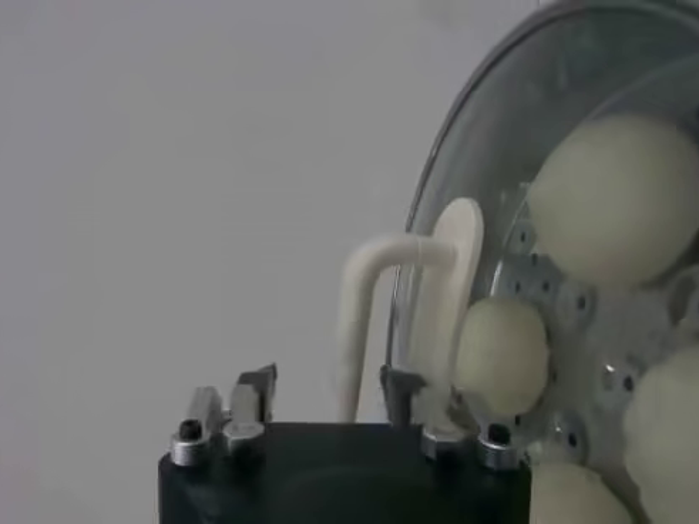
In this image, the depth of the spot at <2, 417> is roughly 0.51 m.
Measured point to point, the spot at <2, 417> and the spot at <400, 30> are 0.64 m apart.
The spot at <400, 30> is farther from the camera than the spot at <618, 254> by 0.33 m.
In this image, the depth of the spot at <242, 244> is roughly 0.53 m.
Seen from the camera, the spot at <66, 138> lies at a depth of 0.50 m.
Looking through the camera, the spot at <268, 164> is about 0.53 m away.
